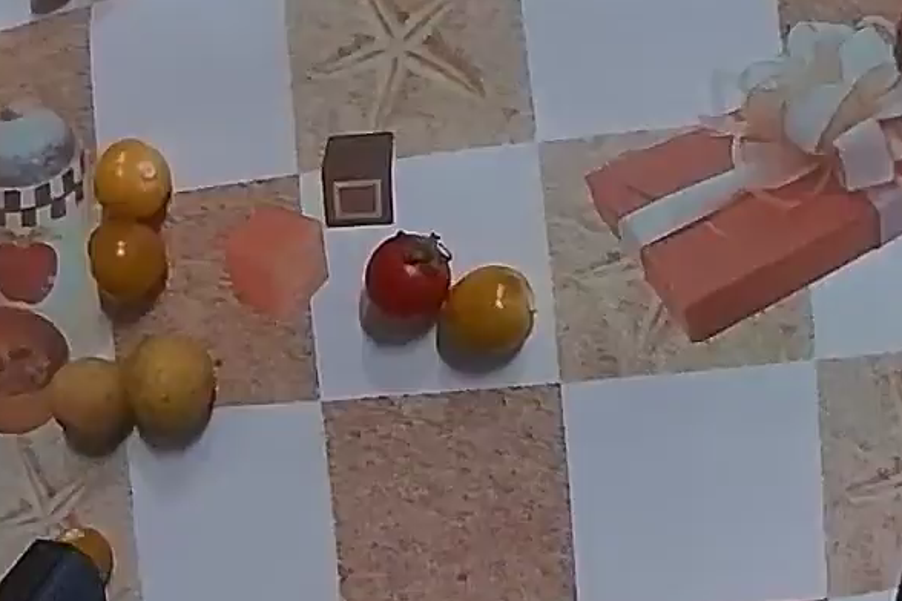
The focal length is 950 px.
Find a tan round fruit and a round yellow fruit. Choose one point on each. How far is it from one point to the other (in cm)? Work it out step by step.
Tan round fruit: pixel (89, 394), depth ≈ 24.8 cm
Round yellow fruit: pixel (166, 367), depth ≈ 24.3 cm
Difference in the image plane ≈ 2.7 cm
Depth difference = 24.8 - 24.3 = 0.5 cm
Distance = sqrt(difference in the image plane^2 + depth difference^2) = sqrt(2.7^2 + 0.5^2) = 2.7 cm
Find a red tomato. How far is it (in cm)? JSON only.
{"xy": [413, 262], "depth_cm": 23.3}
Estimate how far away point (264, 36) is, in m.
0.256
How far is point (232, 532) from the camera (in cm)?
26.1
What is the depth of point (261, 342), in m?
0.259
